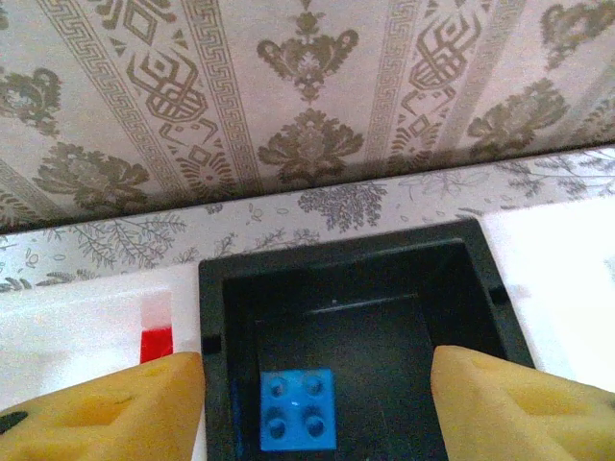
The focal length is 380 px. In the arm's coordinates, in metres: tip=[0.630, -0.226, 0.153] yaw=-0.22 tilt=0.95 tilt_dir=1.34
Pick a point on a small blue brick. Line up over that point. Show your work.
Small blue brick: at (298, 408)
Spot straight below the gripper: (316, 395)
Gap right in the picture: about -0.008 m
Gap up in the picture: about -0.005 m
Picture right, in the arm's axes = (cos(yaw), sin(yaw)) = (cos(-0.22), sin(-0.22)) = (0.976, -0.218)
Picture up, in the arm's axes = (-sin(yaw), cos(yaw)) = (0.218, 0.976)
Move = gap right * picture right + gap up * picture up = -0.008 * (0.976, -0.218) + (-0.005) * (0.218, 0.976) = (-0.009, -0.003) m
Target = tip + move = (0.630, -0.226) + (-0.009, -0.003) = (0.621, -0.229) m
Length of the move = sqrt((-0.009)^2 + (-0.003)^2) = 0.009 m
Lined up to begin with (within 0.02 m)? 0.009 < 0.02, so yes
